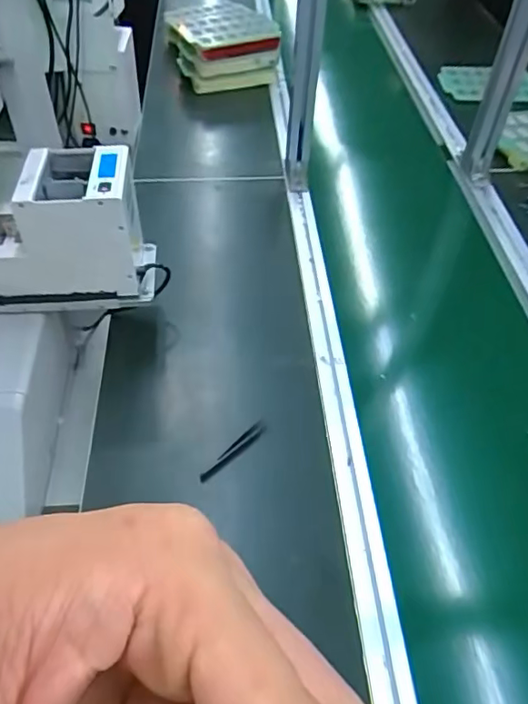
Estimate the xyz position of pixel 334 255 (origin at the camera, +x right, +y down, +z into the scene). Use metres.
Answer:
(0.147, -0.200, 1.194)

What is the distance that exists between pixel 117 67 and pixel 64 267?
605mm

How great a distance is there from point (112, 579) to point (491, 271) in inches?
42.93

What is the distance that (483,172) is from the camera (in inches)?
44.25

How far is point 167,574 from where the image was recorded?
0.311ft

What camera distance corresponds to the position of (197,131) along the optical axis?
1.350m

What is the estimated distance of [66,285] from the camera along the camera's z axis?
703 millimetres

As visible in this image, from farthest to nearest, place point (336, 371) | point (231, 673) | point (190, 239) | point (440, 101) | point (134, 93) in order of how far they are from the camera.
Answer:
1. point (440, 101)
2. point (134, 93)
3. point (190, 239)
4. point (336, 371)
5. point (231, 673)

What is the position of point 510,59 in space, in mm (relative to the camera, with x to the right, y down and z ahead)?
(416, -493, 1006)

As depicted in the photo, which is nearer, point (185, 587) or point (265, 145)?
point (185, 587)

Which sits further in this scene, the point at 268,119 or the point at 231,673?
the point at 268,119

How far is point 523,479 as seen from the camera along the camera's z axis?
72.0 centimetres

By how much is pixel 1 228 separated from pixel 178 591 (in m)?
0.713

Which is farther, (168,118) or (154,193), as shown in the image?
(168,118)

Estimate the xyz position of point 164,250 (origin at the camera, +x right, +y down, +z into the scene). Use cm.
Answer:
(-17.8, -17.6, 97.4)

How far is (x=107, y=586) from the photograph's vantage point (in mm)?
93

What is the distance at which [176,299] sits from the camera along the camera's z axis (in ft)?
3.008

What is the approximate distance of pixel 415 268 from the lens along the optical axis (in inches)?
52.12

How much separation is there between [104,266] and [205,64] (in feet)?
2.858

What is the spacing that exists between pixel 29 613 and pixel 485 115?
118.1 cm

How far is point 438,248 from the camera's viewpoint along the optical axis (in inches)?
49.95

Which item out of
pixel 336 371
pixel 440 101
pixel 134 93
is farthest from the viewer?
pixel 440 101

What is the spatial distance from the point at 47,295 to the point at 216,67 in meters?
0.886
